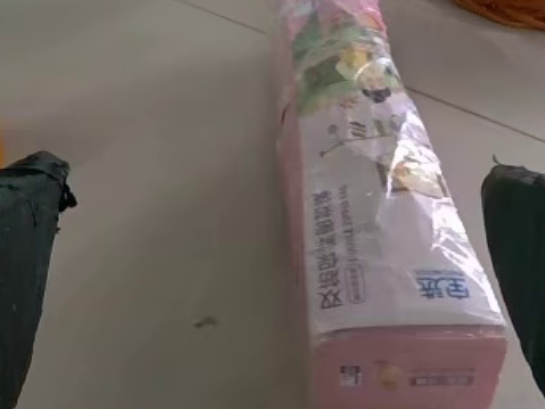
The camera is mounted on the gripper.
Tell me by how much pixel x=240, y=191 is farther from the camera than pixel x=305, y=245. Reply in plain English.
Something like 8.2 centimetres.
Would pixel x=312, y=338 be more than 40 centimetres from the camera in this shot? (yes/no)
no
What distance is pixel x=266, y=225 from the camera at? Reply in plain English.
I'd say 27.7 centimetres.
What distance separates pixel x=439, y=261 from the camera? Reply in plain English.
Estimated at 19.6 centimetres.
